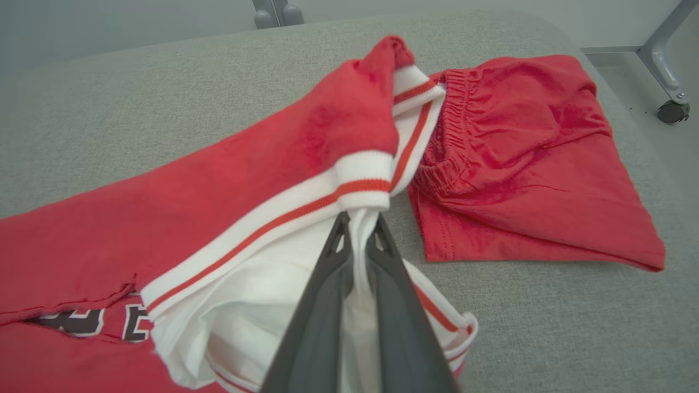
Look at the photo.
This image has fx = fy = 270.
Operator: Which lies at a shorter distance from the camera: the surface at (x=135, y=316) or the surface at (x=473, y=22)? Answer in JSON.
Robot: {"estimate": "surface at (x=135, y=316)"}
Operator: closer one? the surface at (x=535, y=220) / the surface at (x=240, y=71)
Answer in JSON.
Robot: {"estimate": "surface at (x=535, y=220)"}
Operator: Does the gap between the lens and the surface at (x=562, y=287) exceed 8.5 centimetres? Answer in JSON.
Robot: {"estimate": true}
